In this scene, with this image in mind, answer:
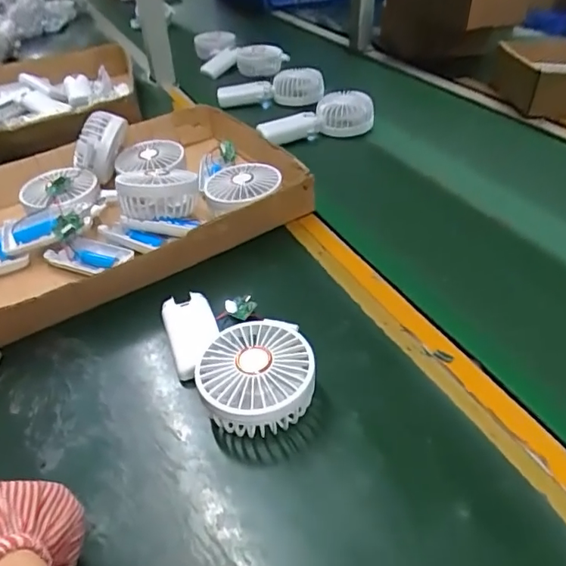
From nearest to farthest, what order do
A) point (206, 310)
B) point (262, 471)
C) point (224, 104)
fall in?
point (262, 471) < point (206, 310) < point (224, 104)

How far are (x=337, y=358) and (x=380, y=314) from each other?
2.75 inches

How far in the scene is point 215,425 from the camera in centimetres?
38.0

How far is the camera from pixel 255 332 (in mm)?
411

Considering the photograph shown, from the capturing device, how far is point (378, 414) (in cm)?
37.8

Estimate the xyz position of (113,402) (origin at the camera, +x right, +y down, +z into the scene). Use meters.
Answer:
(-0.137, 0.097, 0.410)

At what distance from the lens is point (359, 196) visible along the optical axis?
0.77 m

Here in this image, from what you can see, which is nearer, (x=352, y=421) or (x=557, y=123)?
(x=352, y=421)

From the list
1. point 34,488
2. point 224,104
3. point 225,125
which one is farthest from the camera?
point 224,104

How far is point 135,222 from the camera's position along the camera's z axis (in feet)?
1.80

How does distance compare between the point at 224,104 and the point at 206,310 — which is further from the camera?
the point at 224,104

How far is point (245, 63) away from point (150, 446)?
881 millimetres

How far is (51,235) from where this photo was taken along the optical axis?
1.781 feet

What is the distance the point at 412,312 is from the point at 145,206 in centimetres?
29.2

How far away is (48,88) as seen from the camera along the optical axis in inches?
35.85

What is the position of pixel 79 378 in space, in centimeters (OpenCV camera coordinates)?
(-17.3, 8.1, 42.8)

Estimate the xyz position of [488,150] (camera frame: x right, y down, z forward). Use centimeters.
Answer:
(32.6, -21.0, 80.3)

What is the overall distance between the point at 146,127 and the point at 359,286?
0.45 meters

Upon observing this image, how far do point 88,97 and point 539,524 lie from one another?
902 millimetres

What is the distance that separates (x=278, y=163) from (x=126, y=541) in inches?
17.06

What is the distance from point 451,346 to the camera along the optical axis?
1.394 feet

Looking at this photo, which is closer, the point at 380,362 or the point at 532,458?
the point at 532,458

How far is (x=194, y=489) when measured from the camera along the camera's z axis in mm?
346
